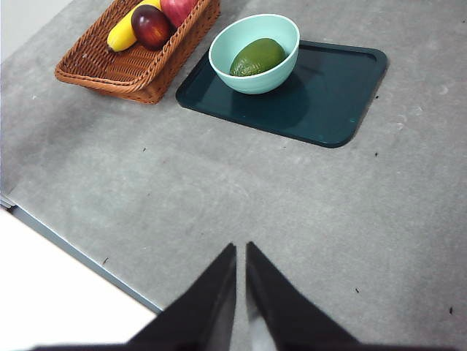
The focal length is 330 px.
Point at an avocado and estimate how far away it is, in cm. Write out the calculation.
Position in the image: (257, 55)
Edges: (230, 70), (280, 46)
Size in pixels = sqrt((280 - 230)^2 + (70 - 46)^2) = 55 px
True size ≈ 7.2 cm
Depth = focal length * true size / size in pixels = 330 * 7.2 / 55 = 43.2 cm
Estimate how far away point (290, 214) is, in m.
0.35
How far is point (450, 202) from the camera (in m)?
0.32
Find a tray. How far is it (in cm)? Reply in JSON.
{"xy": [328, 94], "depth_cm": 42.3}
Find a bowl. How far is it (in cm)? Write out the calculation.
Position in the image: (218, 58)
Edges: (209, 54), (297, 54)
Size in pixels = 297 - 209 = 88 px
True size ≈ 11.5 cm
Depth = focal length * true size / size in pixels = 330 * 11.5 / 88 = 43.1 cm
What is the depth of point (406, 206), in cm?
32.7
